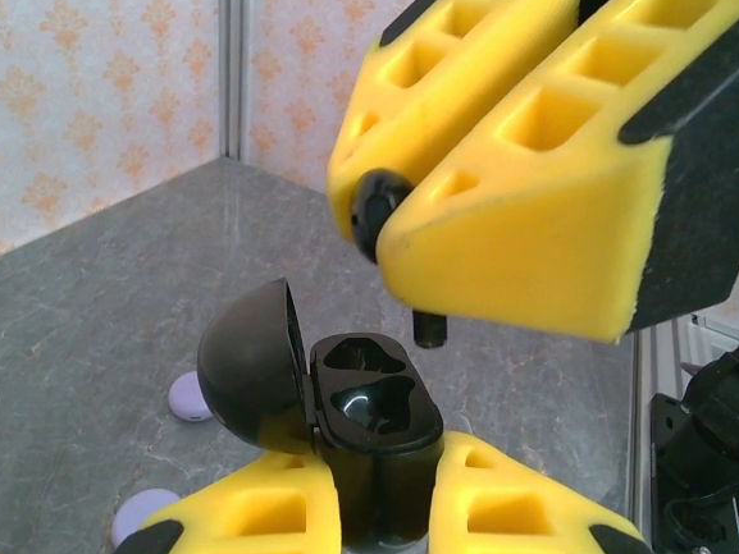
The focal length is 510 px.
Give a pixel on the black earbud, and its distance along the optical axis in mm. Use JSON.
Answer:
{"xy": [379, 205], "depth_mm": 74}

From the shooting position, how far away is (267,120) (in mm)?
871

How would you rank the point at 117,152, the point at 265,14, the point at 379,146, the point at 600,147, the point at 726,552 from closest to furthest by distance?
the point at 600,147 < the point at 379,146 < the point at 726,552 < the point at 117,152 < the point at 265,14

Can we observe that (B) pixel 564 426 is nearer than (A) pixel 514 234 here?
No

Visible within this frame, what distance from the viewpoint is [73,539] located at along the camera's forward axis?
351 millimetres

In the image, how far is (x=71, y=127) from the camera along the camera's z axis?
0.630 m

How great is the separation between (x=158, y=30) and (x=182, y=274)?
0.354 metres

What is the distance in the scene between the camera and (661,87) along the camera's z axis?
0.199ft

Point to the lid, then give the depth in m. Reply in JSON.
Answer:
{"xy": [249, 375], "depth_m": 0.073}

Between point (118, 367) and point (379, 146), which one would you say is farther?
point (118, 367)

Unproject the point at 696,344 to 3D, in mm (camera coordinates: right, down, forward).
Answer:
(434, 90, 657)

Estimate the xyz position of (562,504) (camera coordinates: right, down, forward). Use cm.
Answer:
(2.6, 3.0, 6.5)

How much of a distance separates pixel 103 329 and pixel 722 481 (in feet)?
1.960

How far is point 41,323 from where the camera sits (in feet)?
1.659

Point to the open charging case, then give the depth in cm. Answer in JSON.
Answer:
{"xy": [373, 401], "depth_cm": 9.1}

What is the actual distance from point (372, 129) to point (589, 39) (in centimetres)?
3.5

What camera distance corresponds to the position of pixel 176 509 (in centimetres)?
6.6

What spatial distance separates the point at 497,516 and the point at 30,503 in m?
0.418

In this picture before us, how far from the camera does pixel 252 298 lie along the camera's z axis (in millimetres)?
86

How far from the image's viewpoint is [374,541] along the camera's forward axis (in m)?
0.083
